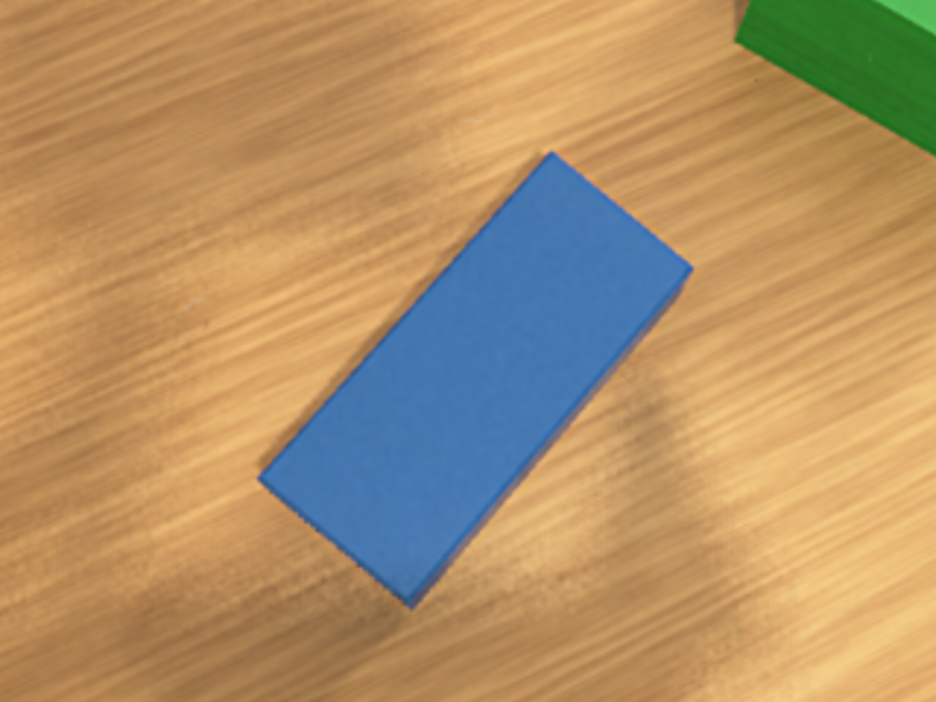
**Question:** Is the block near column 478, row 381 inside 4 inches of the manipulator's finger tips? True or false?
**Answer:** false

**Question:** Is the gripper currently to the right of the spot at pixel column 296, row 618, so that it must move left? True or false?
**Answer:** true

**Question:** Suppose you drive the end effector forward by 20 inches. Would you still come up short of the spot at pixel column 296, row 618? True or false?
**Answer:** false

